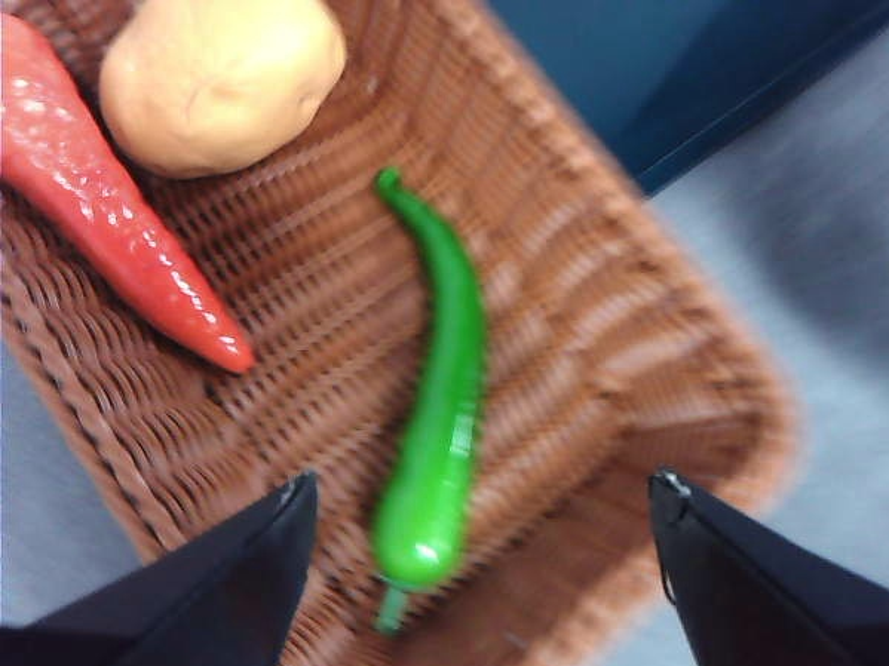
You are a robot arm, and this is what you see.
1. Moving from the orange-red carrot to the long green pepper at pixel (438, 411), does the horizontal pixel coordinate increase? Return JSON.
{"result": "yes"}
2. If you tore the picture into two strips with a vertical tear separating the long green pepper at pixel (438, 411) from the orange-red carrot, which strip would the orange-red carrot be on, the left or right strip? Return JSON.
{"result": "left"}
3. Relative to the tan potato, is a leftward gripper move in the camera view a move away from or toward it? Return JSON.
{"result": "toward"}
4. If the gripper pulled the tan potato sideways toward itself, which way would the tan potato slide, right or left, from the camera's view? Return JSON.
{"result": "right"}
